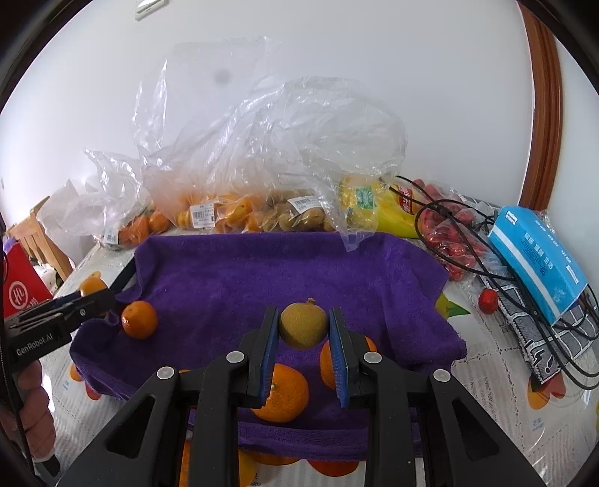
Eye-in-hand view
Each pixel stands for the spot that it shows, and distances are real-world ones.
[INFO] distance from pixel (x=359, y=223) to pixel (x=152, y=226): 342 mm.
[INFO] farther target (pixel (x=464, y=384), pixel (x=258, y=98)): Pixel (x=258, y=98).
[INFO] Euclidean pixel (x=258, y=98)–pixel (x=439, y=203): 265 mm.
